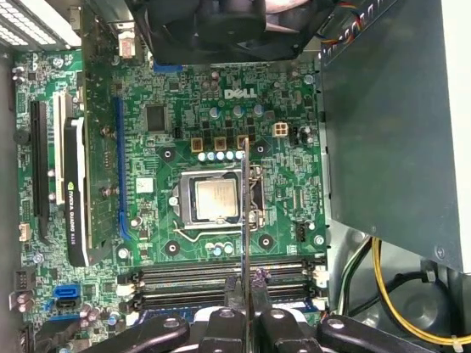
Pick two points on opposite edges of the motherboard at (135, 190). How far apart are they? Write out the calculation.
Actual size ~ 24.3 cm
Edge pixels: (19, 190), (322, 190)
Size in the image = 322 - 19 = 303 px
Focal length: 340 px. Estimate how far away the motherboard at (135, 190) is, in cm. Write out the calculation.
Depth = focal length * actual size / size in the image = 340 * 24.3 / 303 = 27.3 cm
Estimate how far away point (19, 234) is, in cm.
26.5
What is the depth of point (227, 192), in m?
0.267
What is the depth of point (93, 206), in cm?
20.1
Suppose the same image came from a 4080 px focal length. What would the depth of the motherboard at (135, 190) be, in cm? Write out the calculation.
Depth = focal length * actual size / size in the image = 4080 * 24.3 / 303 = 327.2 cm
